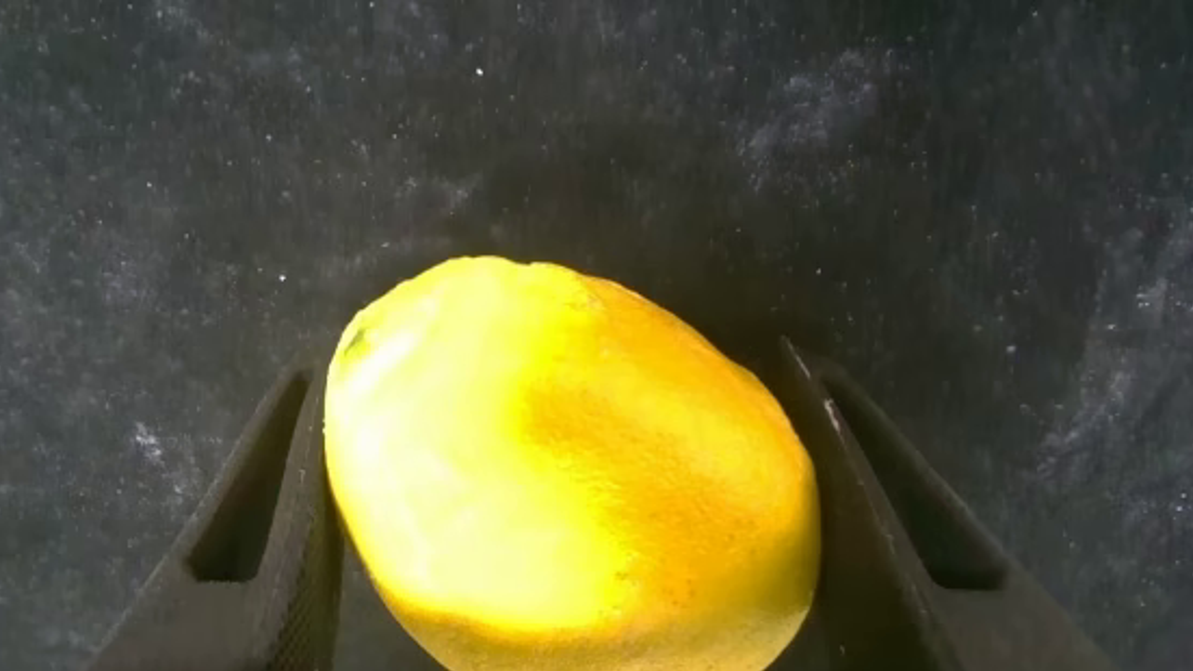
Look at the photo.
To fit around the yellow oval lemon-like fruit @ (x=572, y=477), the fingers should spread 7 cm.
